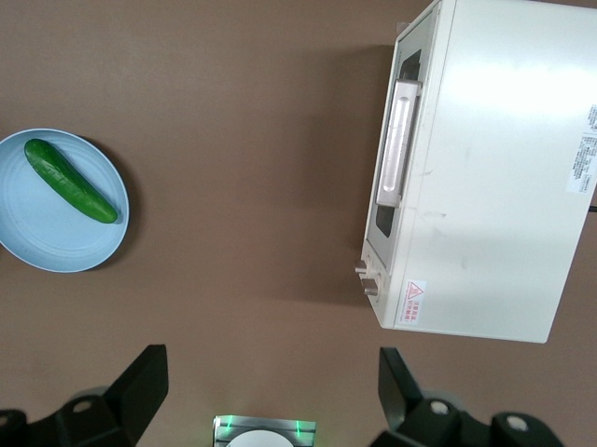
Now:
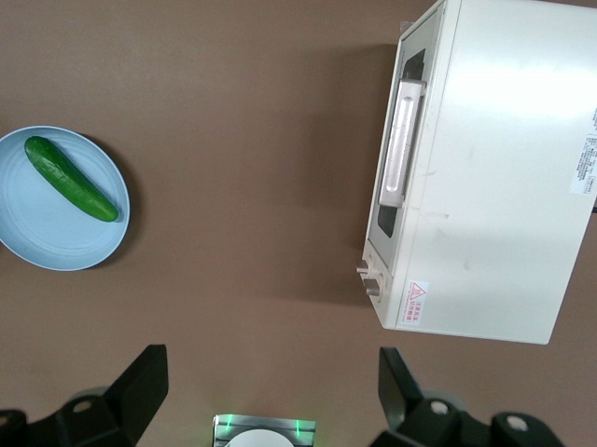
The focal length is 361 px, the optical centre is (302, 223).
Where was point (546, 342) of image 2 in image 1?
[544, 340]
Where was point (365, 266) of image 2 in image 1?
[363, 266]
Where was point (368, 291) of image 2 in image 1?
[367, 290]
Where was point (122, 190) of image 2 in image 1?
[121, 192]
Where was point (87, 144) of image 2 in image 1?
[86, 146]
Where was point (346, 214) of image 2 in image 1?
[345, 215]
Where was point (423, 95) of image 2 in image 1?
[419, 95]
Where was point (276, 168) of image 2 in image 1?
[274, 169]
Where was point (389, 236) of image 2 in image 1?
[387, 235]
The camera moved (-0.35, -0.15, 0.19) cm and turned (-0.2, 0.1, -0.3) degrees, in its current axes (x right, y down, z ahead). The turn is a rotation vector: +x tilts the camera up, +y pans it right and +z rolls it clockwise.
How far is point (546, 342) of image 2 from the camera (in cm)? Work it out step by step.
Same point in image 1: (544, 340)
Lens distortion: small
With the camera's turn undone = (544, 340) rotated by (0.2, -0.1, 0.3) degrees = (542, 340)
Disparity in x = 542 - 546 = -4 px, too small to triangulate
Depth by eye: about 42.2 cm
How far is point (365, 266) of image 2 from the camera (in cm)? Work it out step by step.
Same point in image 1: (363, 266)
Lens distortion: small
With the camera's turn undone = (363, 266) rotated by (0.2, -0.1, 0.3) degrees = (362, 265)
Disparity in x = 362 - 365 = -3 px, too small to triangulate
Depth by eye: about 52.1 cm
